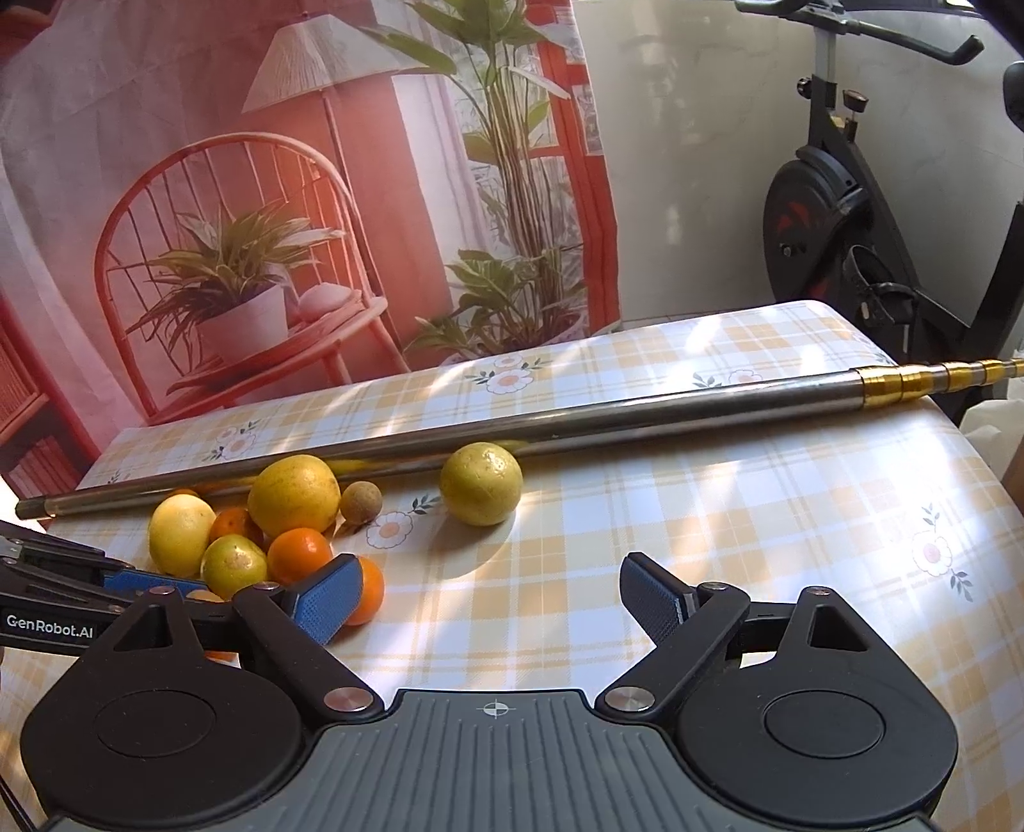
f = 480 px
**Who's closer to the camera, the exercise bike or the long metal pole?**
long metal pole

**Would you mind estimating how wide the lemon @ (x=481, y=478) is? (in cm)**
4.6

